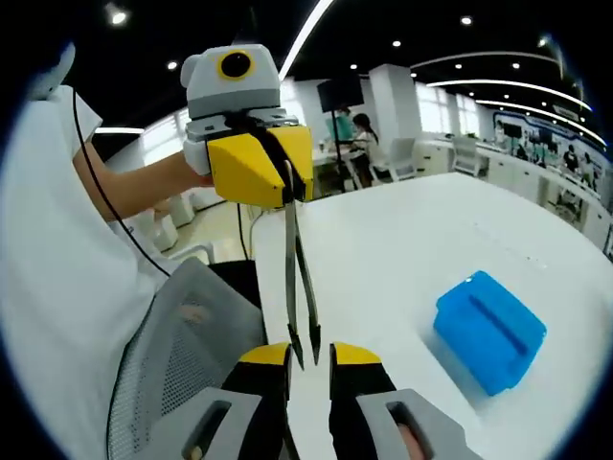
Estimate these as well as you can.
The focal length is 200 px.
The surface at 403,369 is at a depth of 20.1 centimetres.
Along the camera's viewing axis, the white table at 412,241 is 43.7 centimetres out.
A straight line from the surface at 271,327 to the white table at 412,241 would be 36.2 centimetres long.
The surface at 185,220 lies at a distance from the surface at 403,369 of about 405.6 centimetres.
Compared with the surface at 198,274, the surface at 222,218 is farther from the lens by 282.1 centimetres.
